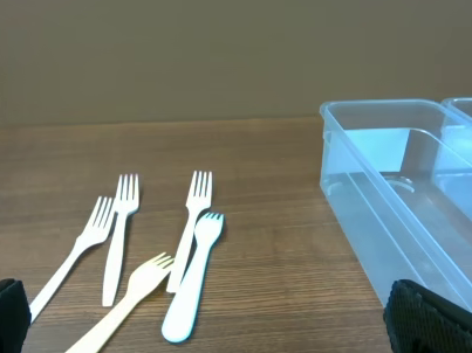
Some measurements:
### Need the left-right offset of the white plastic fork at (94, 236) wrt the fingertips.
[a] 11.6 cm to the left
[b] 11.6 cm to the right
a

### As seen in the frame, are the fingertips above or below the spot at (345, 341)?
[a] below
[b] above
b

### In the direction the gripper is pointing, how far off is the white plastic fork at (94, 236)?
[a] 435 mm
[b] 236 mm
b

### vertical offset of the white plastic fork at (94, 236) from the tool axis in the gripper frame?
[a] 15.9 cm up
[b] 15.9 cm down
b

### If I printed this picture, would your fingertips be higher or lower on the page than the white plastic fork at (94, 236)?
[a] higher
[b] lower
b

